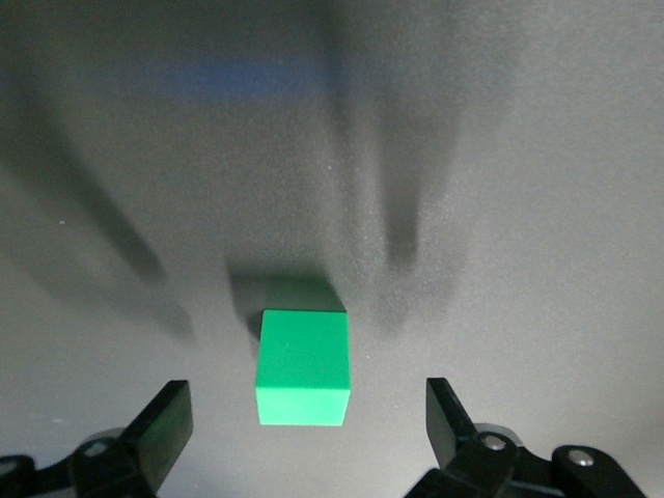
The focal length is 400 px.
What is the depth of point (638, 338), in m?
0.18
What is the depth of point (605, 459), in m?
0.10
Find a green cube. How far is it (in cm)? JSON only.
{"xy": [303, 378], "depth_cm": 14.6}
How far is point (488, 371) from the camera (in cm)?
20.5
